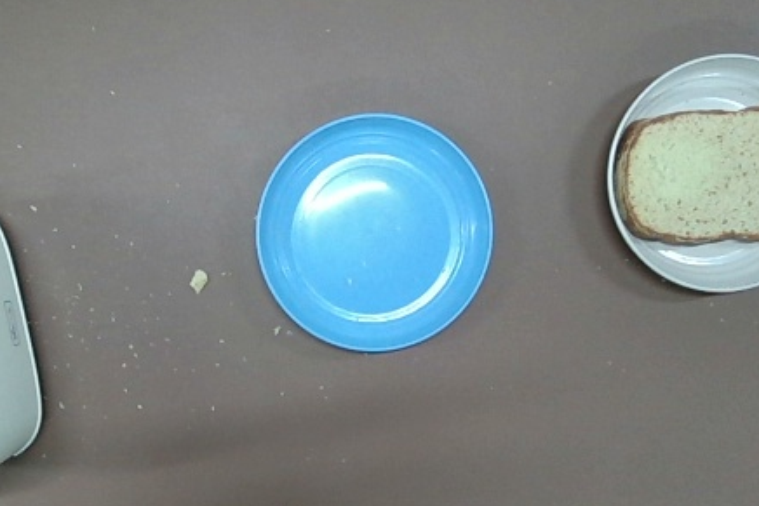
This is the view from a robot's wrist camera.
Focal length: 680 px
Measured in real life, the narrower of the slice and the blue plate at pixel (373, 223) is the slice.
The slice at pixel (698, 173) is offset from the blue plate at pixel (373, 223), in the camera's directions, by 10.7 inches right, 1.6 inches up and 0.7 inches back.
